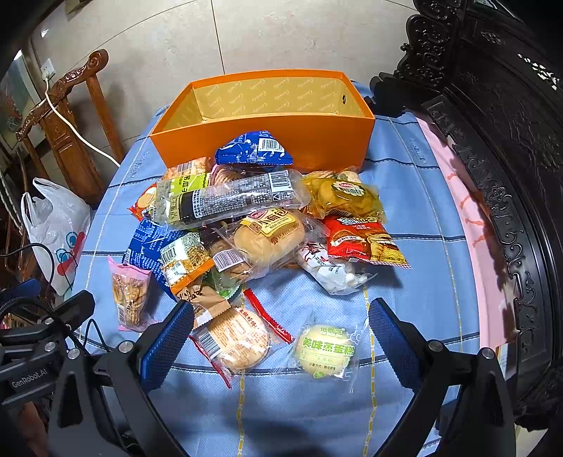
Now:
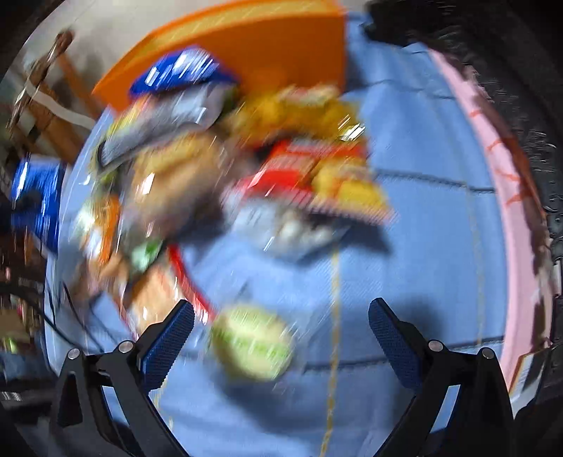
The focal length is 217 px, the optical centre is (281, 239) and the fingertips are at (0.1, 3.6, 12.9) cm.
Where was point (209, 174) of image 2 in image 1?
[298, 239]
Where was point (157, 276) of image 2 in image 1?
[240, 311]
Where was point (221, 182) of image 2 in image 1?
[302, 244]
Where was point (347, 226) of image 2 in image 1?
[376, 273]
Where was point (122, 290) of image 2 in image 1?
[201, 322]
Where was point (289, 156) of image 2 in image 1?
[346, 229]
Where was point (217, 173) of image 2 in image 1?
[302, 238]
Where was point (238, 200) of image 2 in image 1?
[318, 258]
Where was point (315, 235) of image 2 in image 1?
[360, 279]
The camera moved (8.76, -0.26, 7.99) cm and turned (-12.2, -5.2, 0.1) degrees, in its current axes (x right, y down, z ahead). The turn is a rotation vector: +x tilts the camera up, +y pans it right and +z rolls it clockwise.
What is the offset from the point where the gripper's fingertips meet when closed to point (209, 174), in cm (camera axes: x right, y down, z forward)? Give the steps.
Same point in image 1: (298, 239)
Lens distortion: small
Corrected for the turn = (298, 239) rotated by (12.2, 5.2, -0.1) degrees = (319, 192)
Parallax in x = 319 - 209 = 110 px
Pixels from centre = 319 - 281 = 38 px
Depth = (focal length * move right - pixels from centre * move ahead) / parallax = (217 * 8.76 - 38 * 7.99) / 110 = (1900.92 - 303.62) / 110 = 1597.3 / 110 = 14.5 cm
Right of the camera ≈ -5.2 cm
Down from the camera ≈ -4.7 cm
Offset = (right, down, depth) - fingertips = (-5.2, -4.7, 14.5) - (0.1, 3.6, 12.9) = (-5.3, -8.3, 1.6) cm
If I closed now, would that point be between the fingertips? no
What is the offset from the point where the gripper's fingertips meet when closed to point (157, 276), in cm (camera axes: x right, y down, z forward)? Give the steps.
Same point in image 1: (240, 311)
Lens distortion: too large to triangulate
Depth by eye ≈ 17.9 cm
Right of the camera ≈ -11.8 cm
Down from the camera ≈ 3.5 cm
Offset = (right, down, depth) - fingertips = (-11.8, 3.5, 17.9) - (0.1, 3.6, 12.9) = (-11.9, -0.1, 5.0) cm
If I closed now, would that point be between the fingertips? no
